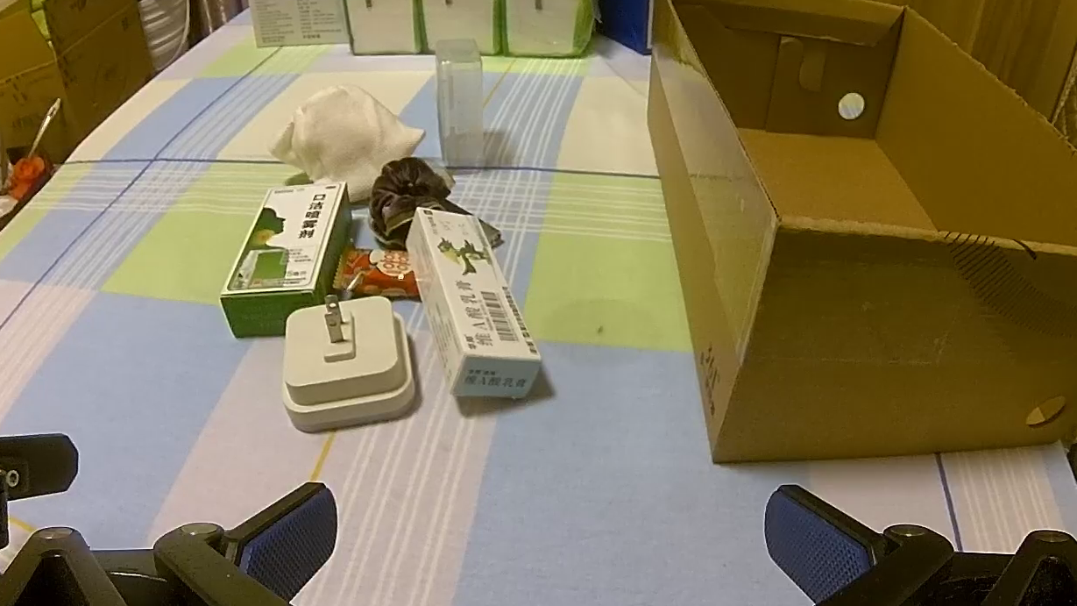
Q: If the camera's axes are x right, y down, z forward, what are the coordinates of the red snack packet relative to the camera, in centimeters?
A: -9.8, -3.4, 36.2
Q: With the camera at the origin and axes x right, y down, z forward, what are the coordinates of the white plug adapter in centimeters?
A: -9.4, 1.5, 29.7
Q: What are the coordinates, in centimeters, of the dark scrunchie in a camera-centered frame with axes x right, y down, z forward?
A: -9.4, -9.1, 40.5
